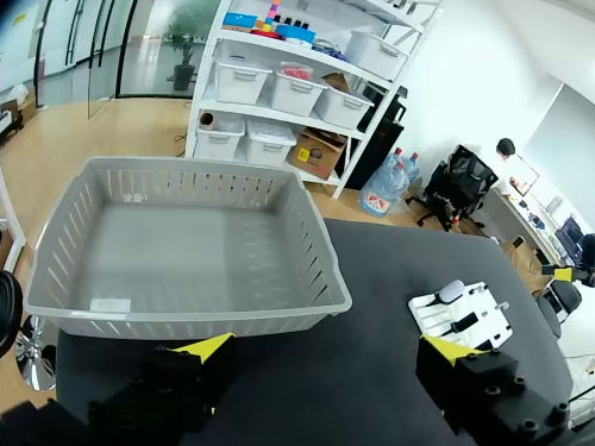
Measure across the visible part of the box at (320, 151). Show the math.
True span: about 30.3 cm
Endpoints: (298, 141), (338, 160)
Span in pixels = sqrt((338 - 298)^2 + (160 - 141)^2) = 44 px
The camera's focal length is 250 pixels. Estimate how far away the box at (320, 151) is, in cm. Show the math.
Distance from the camera = focal length * true span / span in pixels = 250 * 30.3 / 44 = 172.2 cm
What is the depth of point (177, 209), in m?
0.331
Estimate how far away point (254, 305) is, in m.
0.290
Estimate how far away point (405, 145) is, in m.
2.258
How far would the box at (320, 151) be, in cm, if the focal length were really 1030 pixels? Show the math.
Distance from the camera = focal length * true span / span in pixels = 1030 * 30.3 / 44 = 709.3 cm
